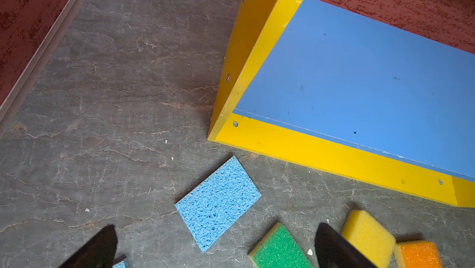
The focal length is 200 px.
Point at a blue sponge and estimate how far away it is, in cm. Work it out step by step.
Location: (224, 195)
Edges: (189, 228), (249, 178)
Size in pixels = sqrt((249 - 189)^2 + (228 - 178)^2) = 78 px
Physical size: about 11.8 cm
Depth = focal length * physical size / size in pixels = 200 * 11.8 / 78 = 30.3 cm
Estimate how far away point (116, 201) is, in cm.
30.3
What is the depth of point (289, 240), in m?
0.309
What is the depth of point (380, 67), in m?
0.283
